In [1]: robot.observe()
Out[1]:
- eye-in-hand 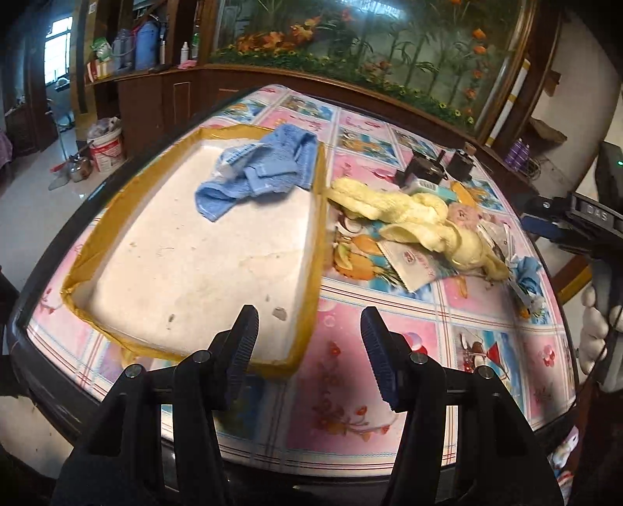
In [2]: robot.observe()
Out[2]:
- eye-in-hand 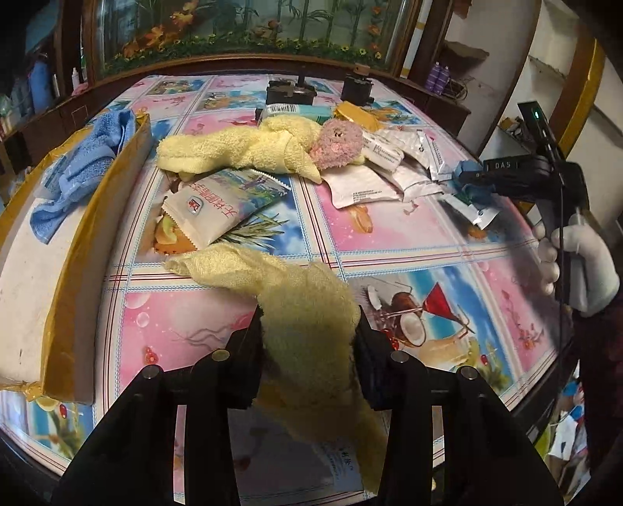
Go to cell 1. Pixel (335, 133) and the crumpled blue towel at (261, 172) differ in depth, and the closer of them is the crumpled blue towel at (261, 172).
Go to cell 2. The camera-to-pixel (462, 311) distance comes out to 16 cm.
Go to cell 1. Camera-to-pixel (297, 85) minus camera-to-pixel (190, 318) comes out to 92 cm.
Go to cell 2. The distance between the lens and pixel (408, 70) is 117 cm.
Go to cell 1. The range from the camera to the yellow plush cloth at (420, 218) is 26 cm.
